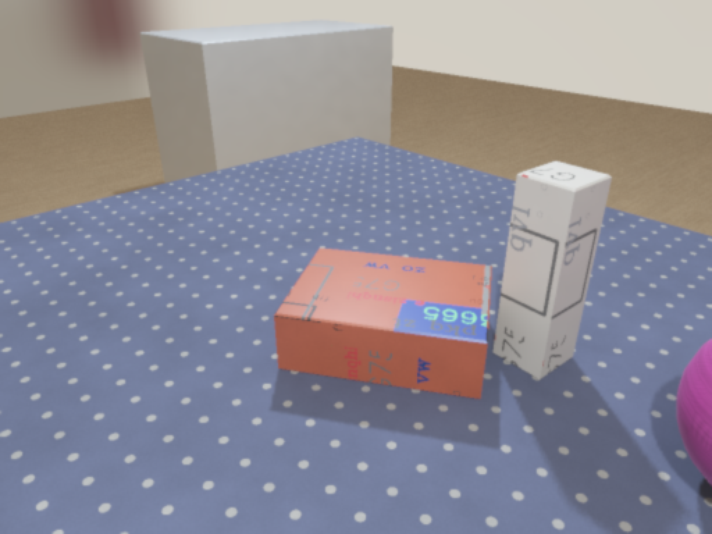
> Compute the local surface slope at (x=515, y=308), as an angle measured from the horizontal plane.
90 deg
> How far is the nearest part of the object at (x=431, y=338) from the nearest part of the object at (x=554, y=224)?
0.004 m
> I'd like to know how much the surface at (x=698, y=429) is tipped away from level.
89 deg
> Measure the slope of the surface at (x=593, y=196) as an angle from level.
90 deg
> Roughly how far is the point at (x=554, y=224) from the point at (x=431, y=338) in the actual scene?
0.065 m
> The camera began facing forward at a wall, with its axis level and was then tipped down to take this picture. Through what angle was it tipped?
28 deg
